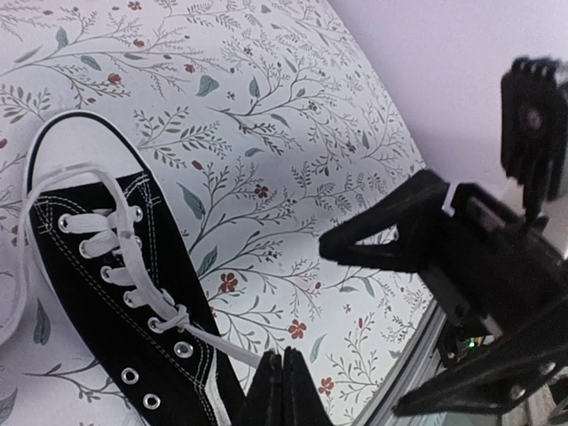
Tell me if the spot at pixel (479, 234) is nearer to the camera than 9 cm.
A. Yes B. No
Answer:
B.
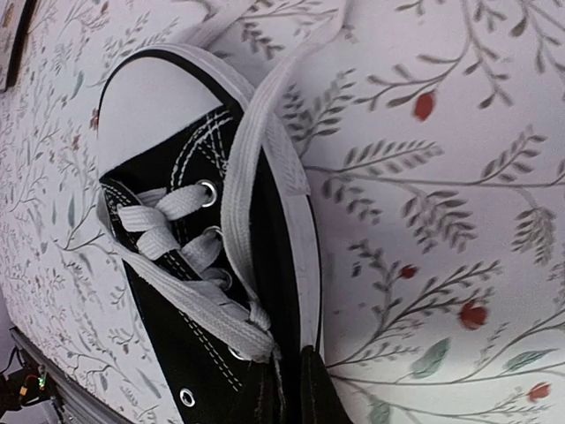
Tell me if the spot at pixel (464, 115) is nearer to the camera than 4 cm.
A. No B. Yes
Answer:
A.
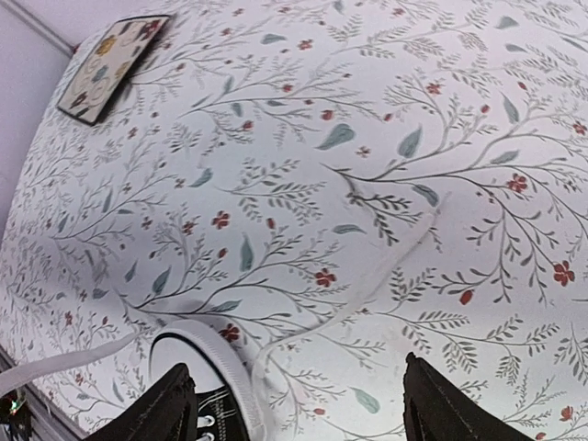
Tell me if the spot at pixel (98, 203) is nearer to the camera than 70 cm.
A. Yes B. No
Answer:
A.
